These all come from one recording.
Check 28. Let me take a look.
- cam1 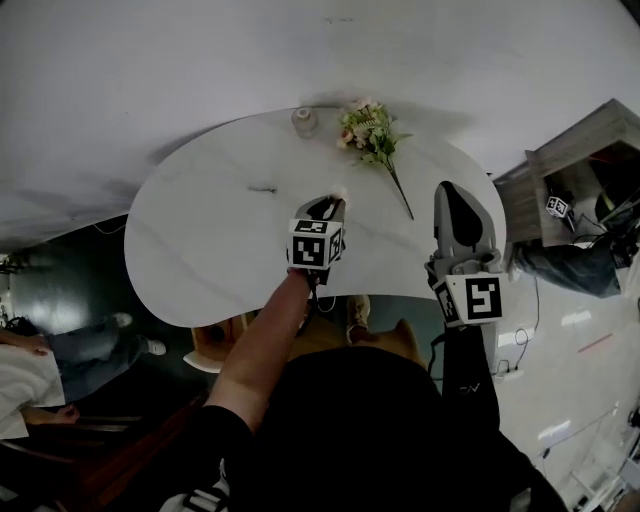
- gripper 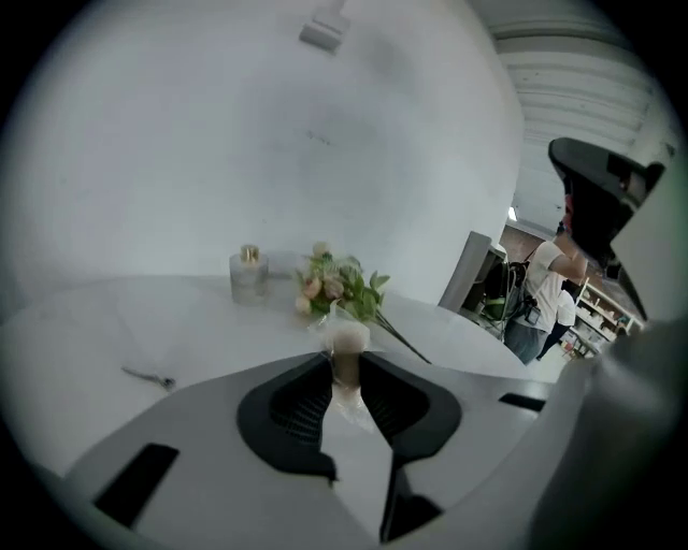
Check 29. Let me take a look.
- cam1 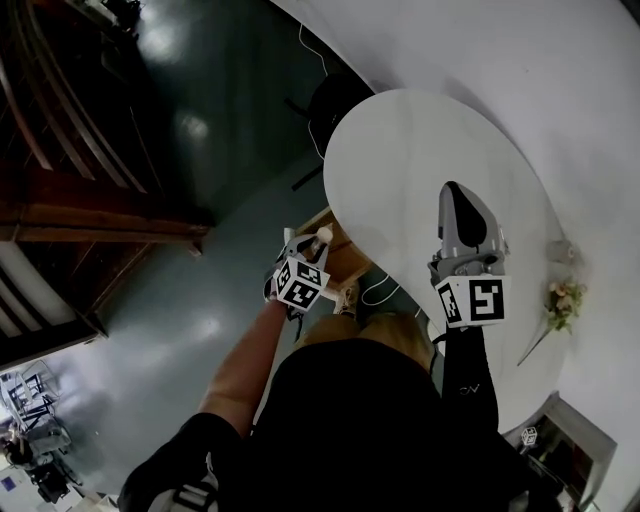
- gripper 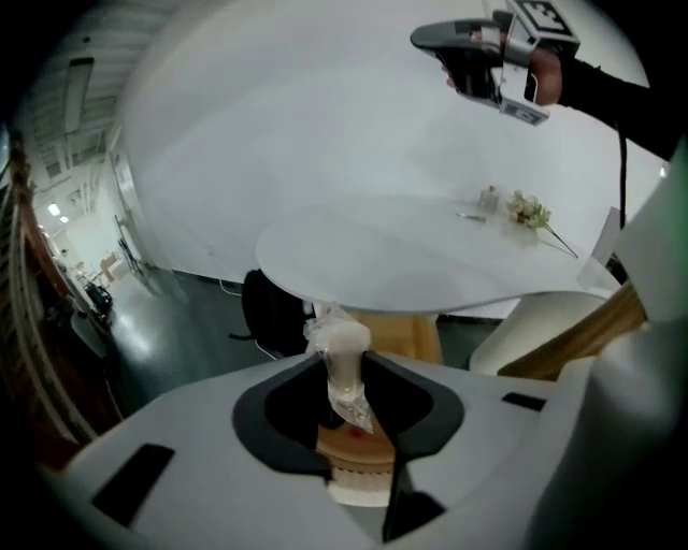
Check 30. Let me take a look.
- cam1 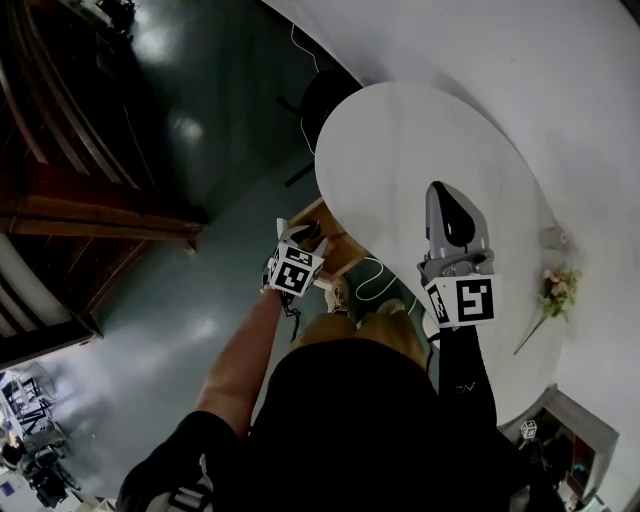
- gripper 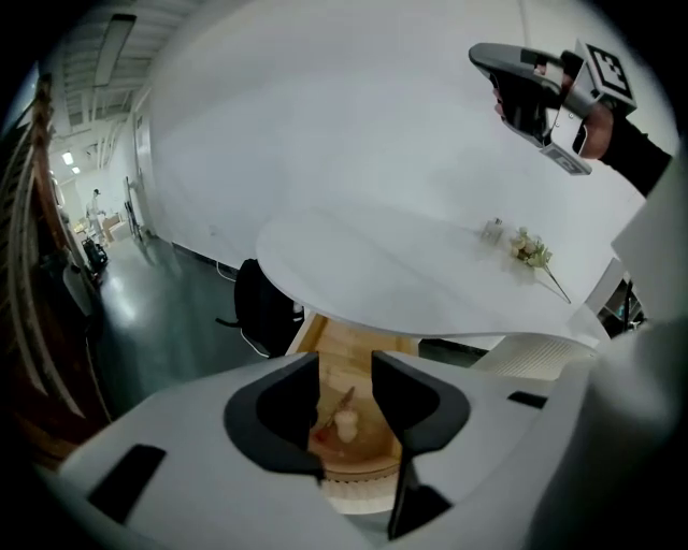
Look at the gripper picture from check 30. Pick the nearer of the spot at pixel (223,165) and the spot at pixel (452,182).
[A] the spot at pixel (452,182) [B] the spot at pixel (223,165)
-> [A] the spot at pixel (452,182)
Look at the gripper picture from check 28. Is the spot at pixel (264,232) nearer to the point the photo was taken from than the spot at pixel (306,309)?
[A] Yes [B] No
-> [B] No
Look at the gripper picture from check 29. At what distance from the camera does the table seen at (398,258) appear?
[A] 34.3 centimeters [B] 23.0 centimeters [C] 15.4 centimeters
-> [B] 23.0 centimeters
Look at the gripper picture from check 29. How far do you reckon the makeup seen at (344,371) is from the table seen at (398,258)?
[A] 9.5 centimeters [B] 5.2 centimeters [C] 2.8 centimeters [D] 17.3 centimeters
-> [D] 17.3 centimeters
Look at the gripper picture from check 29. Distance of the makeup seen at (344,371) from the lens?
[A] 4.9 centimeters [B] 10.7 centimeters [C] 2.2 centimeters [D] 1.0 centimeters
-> [B] 10.7 centimeters
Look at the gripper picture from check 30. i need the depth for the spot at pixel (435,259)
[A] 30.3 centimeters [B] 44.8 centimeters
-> [A] 30.3 centimeters
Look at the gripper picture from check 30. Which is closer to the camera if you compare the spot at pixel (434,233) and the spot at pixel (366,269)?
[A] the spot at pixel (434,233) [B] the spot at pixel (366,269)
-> [B] the spot at pixel (366,269)
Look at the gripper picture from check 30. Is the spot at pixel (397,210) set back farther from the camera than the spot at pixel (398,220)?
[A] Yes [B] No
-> [A] Yes
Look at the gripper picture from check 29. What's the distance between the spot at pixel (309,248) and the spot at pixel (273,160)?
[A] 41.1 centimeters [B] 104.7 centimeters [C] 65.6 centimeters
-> [C] 65.6 centimeters
